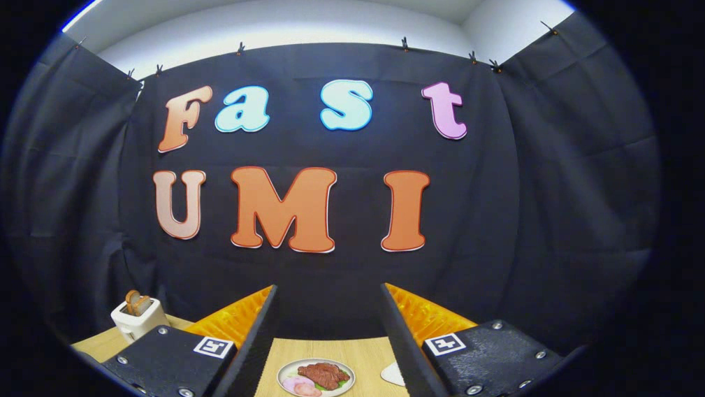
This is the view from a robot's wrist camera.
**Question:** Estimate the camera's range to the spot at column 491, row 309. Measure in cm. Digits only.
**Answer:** 80.3

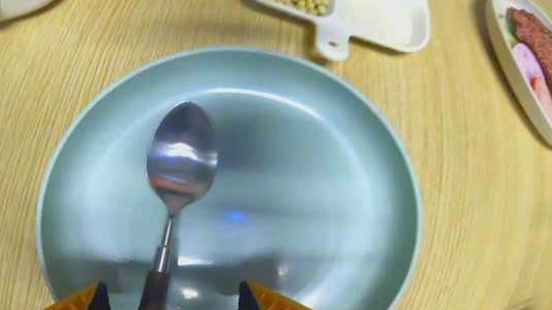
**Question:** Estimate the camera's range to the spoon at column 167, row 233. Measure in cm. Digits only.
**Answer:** 17.0

